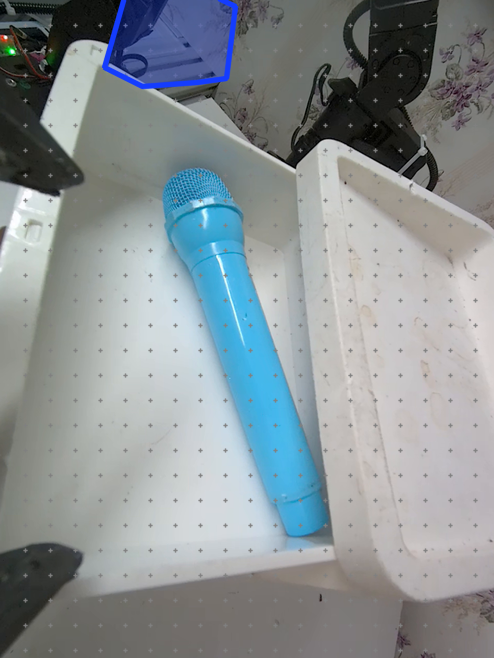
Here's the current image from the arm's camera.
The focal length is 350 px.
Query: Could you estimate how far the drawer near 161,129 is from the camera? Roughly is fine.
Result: 23cm
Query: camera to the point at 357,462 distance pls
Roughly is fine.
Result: 14cm
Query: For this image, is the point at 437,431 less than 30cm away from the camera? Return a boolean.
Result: true
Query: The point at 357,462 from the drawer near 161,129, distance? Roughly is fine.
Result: 21cm
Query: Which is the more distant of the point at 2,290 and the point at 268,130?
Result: the point at 268,130
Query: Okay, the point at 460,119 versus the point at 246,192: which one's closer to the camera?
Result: the point at 246,192
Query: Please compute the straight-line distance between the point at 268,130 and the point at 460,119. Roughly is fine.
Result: 32cm
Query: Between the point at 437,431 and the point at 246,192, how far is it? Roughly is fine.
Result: 20cm
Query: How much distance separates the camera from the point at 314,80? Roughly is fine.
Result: 65cm
